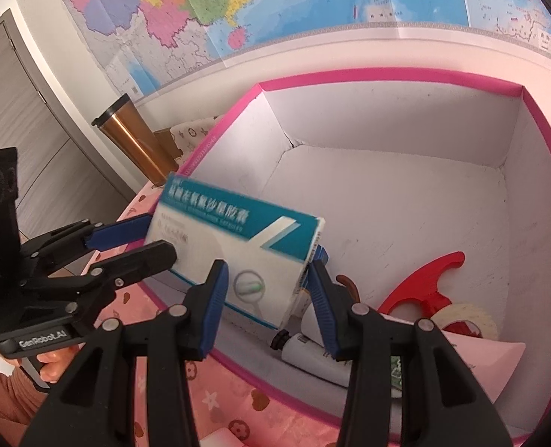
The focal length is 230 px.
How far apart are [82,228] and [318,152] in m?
0.268

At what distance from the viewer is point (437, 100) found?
5.84 inches

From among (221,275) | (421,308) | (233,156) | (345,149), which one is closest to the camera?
(221,275)

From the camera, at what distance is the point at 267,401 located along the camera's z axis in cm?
14.7

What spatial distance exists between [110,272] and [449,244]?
0.798 feet

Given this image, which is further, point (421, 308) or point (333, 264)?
point (333, 264)

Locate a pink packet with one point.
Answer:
(482, 363)

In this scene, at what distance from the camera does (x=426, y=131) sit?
18.4cm

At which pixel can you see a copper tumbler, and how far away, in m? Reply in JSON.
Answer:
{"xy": [133, 138], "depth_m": 0.340}

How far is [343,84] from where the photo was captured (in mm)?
189

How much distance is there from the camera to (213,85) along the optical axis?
322 mm

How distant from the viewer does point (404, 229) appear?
7.22 inches

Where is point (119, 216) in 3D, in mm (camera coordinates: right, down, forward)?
(-994, -29, 1226)

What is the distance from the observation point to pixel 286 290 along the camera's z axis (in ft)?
0.384

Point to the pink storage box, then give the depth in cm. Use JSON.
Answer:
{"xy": [388, 76], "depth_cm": 15.7}

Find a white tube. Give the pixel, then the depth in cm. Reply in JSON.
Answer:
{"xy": [306, 348], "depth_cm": 13.8}

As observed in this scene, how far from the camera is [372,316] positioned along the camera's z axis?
0.075 meters

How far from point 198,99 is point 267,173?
0.229m

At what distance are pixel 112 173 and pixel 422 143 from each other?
4.875 ft

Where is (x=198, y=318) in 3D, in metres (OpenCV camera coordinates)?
(-0.027, 0.035, 0.075)

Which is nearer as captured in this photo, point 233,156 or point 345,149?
point 233,156
